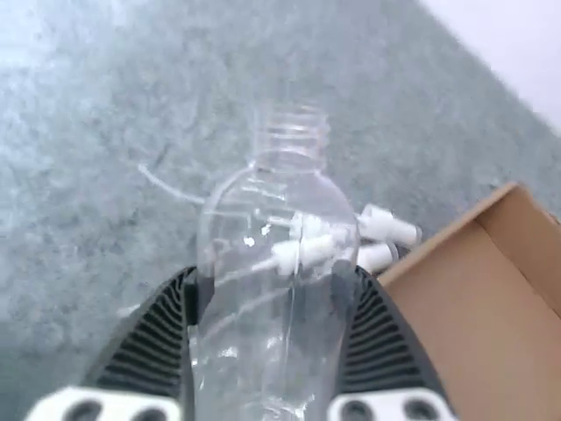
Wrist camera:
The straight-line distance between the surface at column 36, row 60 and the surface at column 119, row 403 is 12 in.
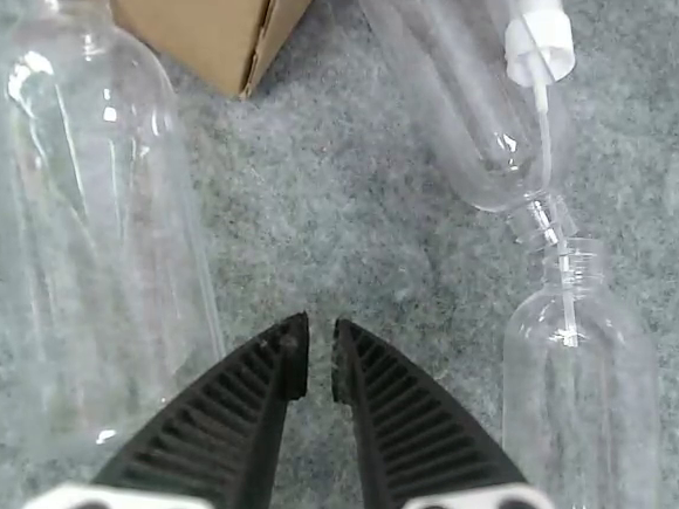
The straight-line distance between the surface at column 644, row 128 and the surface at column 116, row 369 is 8 in.
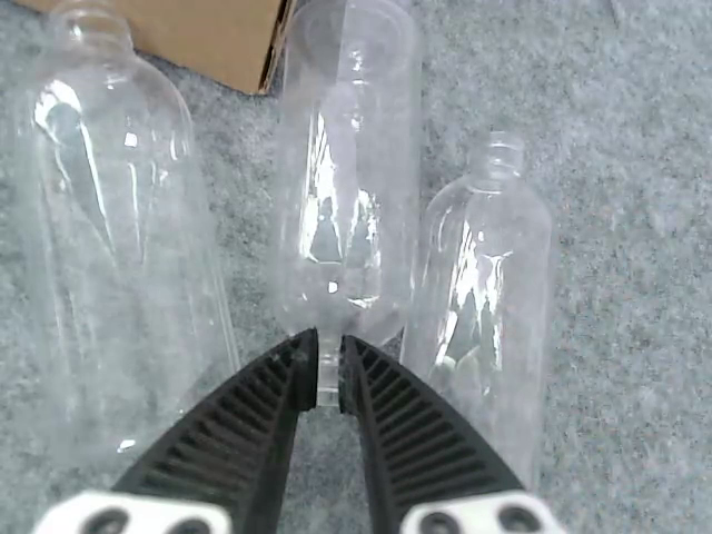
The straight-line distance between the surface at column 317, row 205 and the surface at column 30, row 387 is 4 in.
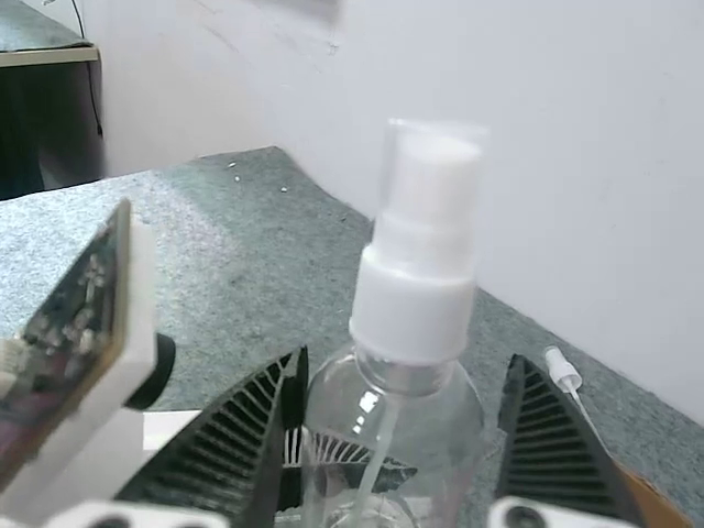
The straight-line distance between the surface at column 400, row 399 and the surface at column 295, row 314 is 14 in.
